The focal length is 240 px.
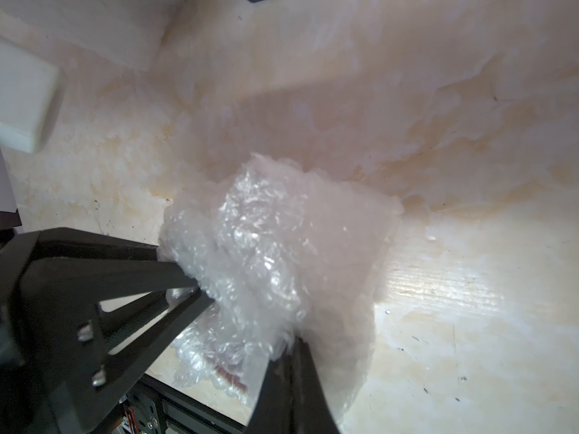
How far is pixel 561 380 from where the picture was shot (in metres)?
0.128

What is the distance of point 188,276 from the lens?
0.433 ft

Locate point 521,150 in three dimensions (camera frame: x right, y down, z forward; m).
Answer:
(0.114, -0.030, 0.117)

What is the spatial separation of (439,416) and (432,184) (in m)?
0.145

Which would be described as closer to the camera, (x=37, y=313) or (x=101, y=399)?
(x=37, y=313)

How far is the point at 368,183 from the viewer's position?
0.504 feet

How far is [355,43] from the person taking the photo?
5.56 inches

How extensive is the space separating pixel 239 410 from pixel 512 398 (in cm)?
23.9

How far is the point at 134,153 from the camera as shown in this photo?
262 millimetres

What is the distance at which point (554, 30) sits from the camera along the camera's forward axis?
0.340 ft

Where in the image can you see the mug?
(229, 376)

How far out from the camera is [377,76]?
140 mm

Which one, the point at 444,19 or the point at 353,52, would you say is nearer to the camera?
the point at 444,19

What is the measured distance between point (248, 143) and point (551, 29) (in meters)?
0.174

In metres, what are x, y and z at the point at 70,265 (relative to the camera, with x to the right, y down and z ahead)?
(-0.090, 0.018, 0.101)

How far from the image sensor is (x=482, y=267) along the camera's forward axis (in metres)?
0.134

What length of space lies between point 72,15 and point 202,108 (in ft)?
0.286

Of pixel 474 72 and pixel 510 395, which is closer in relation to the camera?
pixel 474 72
